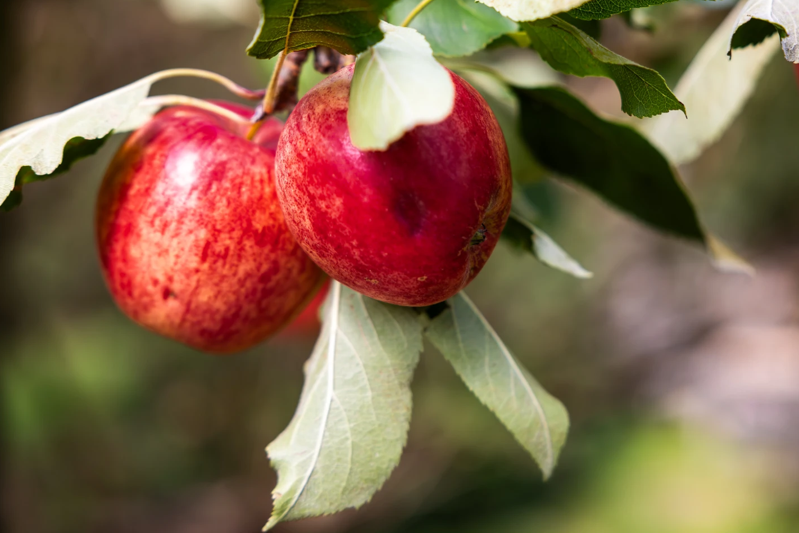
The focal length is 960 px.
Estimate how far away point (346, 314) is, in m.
0.302
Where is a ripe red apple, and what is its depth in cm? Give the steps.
Pixel: (200, 231)
Edge pixels: (163, 110), (239, 349)
Apparent size = √((239 - 163)² + (349 - 110)²) = 251 px
True size ≈ 8.0 cm
Depth = focal length · true size / apparent size = 960 · 8.0 / 251 = 30.6 cm
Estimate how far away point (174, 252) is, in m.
0.300
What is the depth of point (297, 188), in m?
0.265
